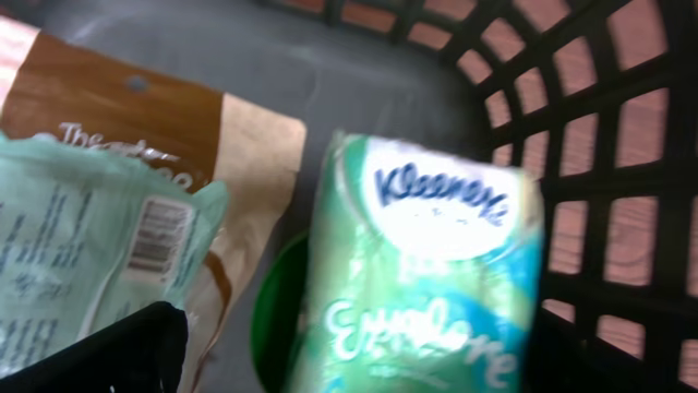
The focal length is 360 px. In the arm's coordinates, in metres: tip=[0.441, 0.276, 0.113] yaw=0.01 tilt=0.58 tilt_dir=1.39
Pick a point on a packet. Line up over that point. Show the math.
Packet: at (428, 229)
Where the gripper would land: (346, 322)
Gap right in the picture: about 0.014 m
Gap up in the picture: about 0.024 m
Picture right, in the arm's axes = (cos(yaw), sin(yaw)) = (cos(0.01), sin(0.01)) = (1.000, 0.010)
Picture up, in the arm's axes = (-sin(yaw), cos(yaw)) = (-0.010, 1.000)
Move = gap right * picture right + gap up * picture up = 0.014 * (1.000, 0.010) + 0.024 * (-0.010, 1.000) = (0.014, 0.024) m
Goal = tip + move = (0.441, 0.276) + (0.014, 0.024) = (0.455, 0.300) m
Length of the move = sqrt(0.014^2 + 0.024^2) = 0.028 m
Lined up before moving (within 0.02 m)? 0.028 >= 0.02, so no
